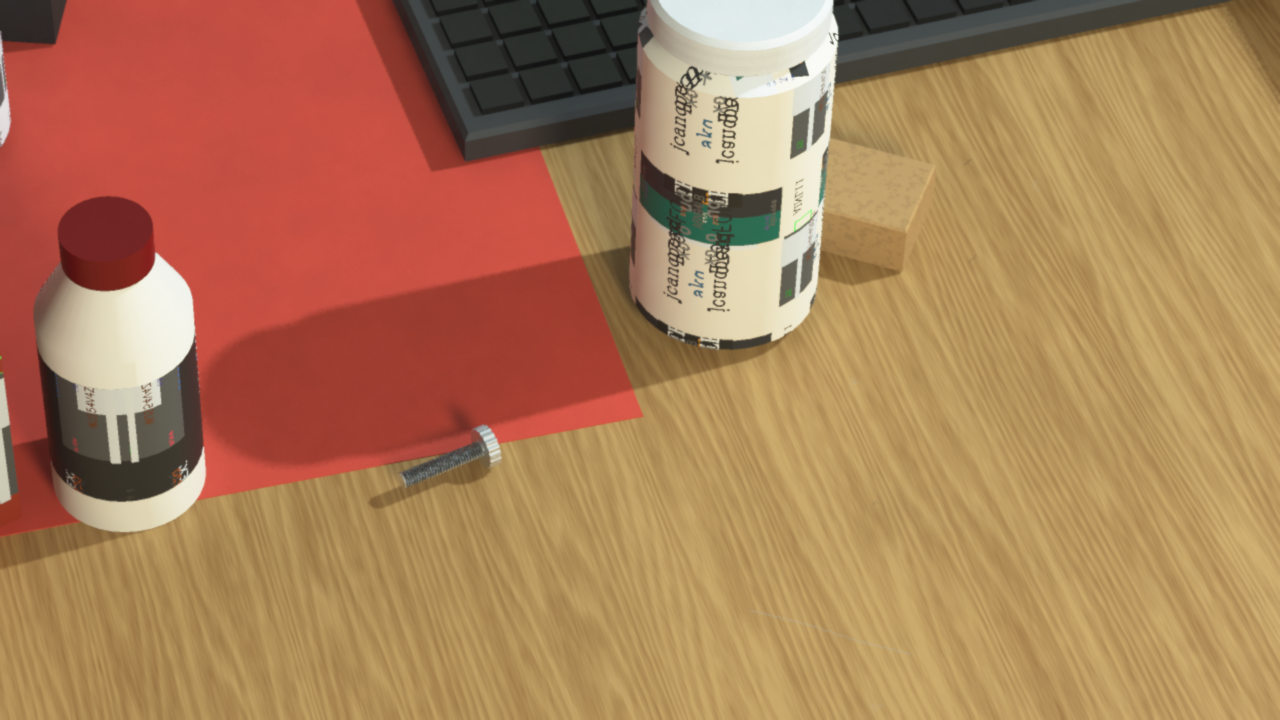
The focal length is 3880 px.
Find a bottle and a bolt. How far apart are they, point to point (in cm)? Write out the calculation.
Bottle: pixel (119, 372), depth ≈ 123.6 cm
Bolt: pixel (455, 458), depth ≈ 130.5 cm
Gap in the image plane ≈ 10.8 cm
Depth gap = 130.5 − 123.6 = 6.9 cm
Distance = √(gap in the image plane² + depth gap²) = √(10.8² + 6.9²) = 12.8 cm
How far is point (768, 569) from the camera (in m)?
1.287
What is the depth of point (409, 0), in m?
1.461
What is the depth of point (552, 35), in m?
1.448
